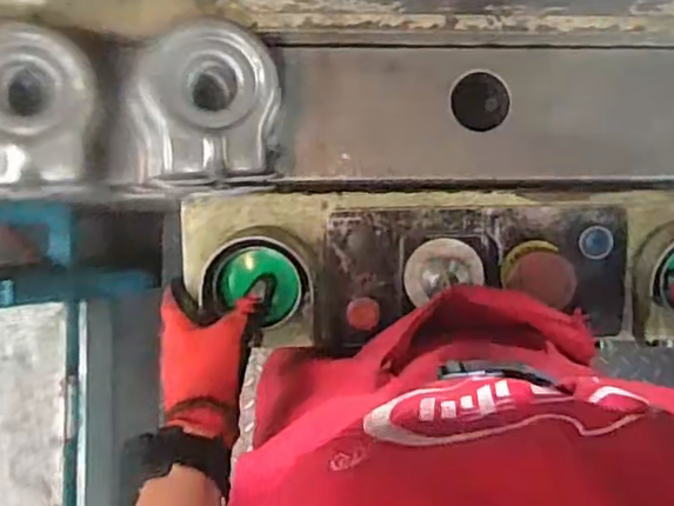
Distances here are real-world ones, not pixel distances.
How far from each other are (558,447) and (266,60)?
0.37 metres

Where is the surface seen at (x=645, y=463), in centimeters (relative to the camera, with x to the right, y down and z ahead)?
(11.9, 7.9, 27.3)

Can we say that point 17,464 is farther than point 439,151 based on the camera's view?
Yes

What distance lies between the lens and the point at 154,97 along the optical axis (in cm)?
52.3

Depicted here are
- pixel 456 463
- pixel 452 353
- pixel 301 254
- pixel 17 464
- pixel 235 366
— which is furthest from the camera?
pixel 17 464

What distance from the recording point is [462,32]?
1.822ft

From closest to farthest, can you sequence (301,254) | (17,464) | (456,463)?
1. (456,463)
2. (301,254)
3. (17,464)

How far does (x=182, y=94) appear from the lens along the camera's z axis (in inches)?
20.48

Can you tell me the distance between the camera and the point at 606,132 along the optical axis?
581 mm

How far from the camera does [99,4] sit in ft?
1.87

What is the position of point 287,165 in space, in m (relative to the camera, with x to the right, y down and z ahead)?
(-0.038, -0.076, 0.608)

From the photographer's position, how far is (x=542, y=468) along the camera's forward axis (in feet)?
0.90

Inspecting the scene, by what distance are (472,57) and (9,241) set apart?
1.30 metres

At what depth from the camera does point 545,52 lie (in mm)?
568

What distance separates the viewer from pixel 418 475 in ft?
0.92

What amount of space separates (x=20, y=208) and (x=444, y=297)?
2.552 ft

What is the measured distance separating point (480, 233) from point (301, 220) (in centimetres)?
15.1

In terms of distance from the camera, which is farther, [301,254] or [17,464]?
[17,464]

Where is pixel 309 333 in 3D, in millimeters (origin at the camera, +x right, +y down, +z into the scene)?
(-18, 65, 621)

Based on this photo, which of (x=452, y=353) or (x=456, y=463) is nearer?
(x=456, y=463)

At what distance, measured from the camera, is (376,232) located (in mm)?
608

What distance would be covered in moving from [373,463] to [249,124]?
1.033 feet

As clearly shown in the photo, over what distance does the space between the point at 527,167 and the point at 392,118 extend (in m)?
0.12
